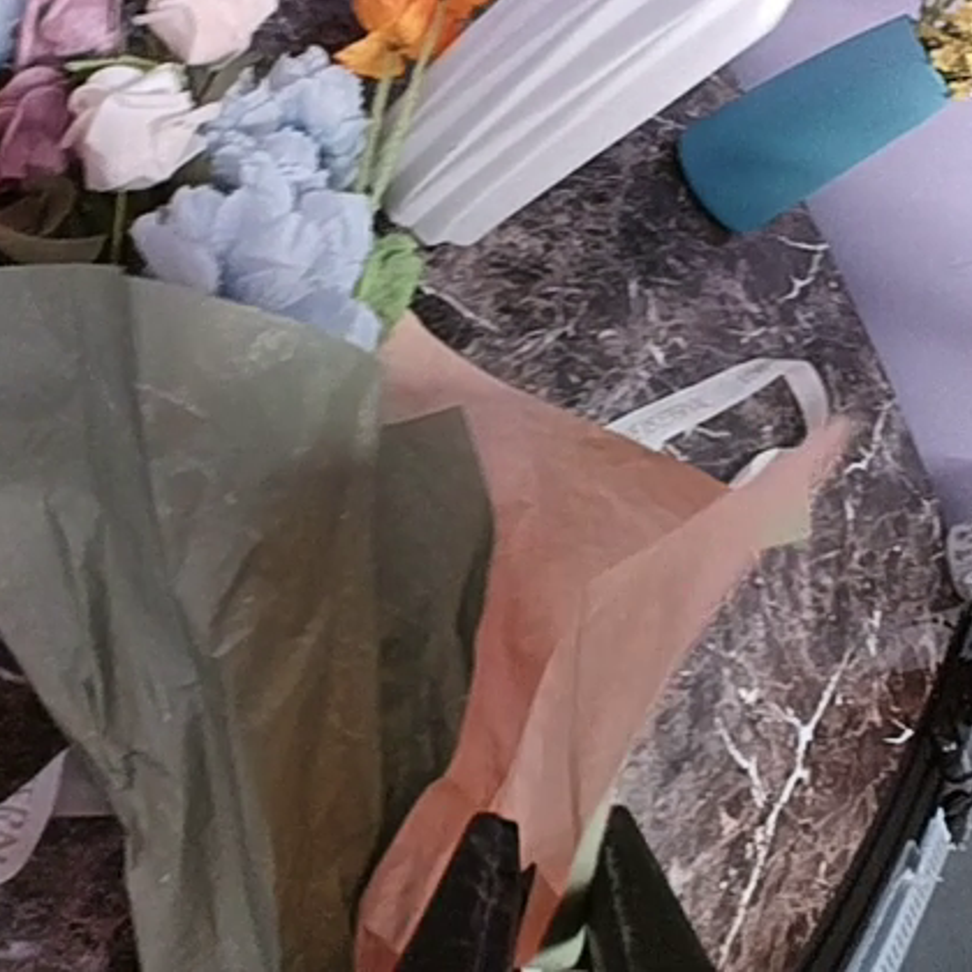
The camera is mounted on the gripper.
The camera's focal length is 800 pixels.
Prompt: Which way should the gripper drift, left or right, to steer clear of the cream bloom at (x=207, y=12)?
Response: Right.

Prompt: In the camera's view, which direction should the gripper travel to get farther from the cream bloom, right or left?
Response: Right.

